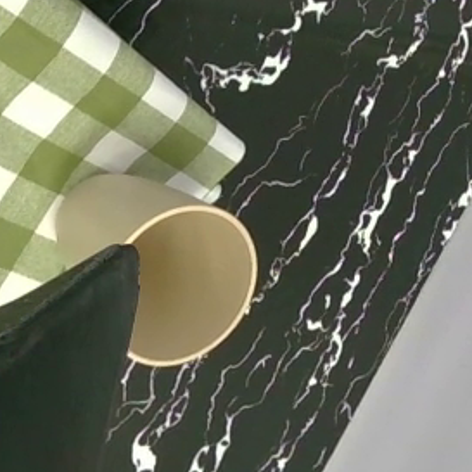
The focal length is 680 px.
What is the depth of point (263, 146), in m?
0.452
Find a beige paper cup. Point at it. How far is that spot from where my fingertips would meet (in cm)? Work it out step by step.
Where the fingertips would meet: at (318, 256), depth ≈ 14.9 cm
Beige paper cup: at (173, 272), depth ≈ 36.0 cm
Ahead = object depth - fingertip depth = 36.0 - 14.9 = 21.1 cm
Right of the fingertips ≈ -7.9 cm
Down from the fingertips ≈ 3.6 cm
Distance = sqrt(ahead^2 + right^2 + down^2) = sqrt(21.1^2 + (-7.9)^2 + 3.6^2) = 22.8 cm
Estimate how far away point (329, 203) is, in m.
0.502
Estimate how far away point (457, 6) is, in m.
0.536
